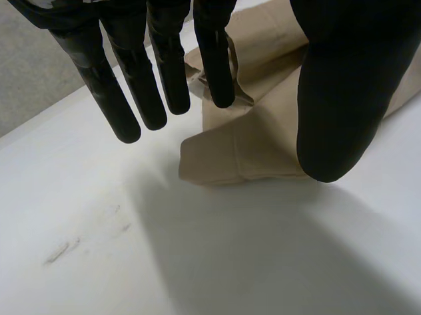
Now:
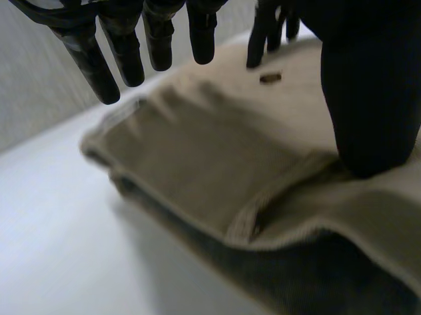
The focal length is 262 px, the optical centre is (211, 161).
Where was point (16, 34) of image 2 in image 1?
out of view
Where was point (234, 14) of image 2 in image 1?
out of view
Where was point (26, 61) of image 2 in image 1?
out of view
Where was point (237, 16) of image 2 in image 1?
out of view
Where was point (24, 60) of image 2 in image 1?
out of view
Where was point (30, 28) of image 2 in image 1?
out of view
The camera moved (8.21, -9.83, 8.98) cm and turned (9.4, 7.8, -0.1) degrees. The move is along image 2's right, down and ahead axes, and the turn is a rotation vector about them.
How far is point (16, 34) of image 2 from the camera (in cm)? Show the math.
Same point in image 1: out of view, so can't triangulate
Depth ≈ 51.0 cm
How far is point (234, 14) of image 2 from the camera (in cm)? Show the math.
Same point in image 1: out of view, so can't triangulate
Depth ≈ 76.8 cm
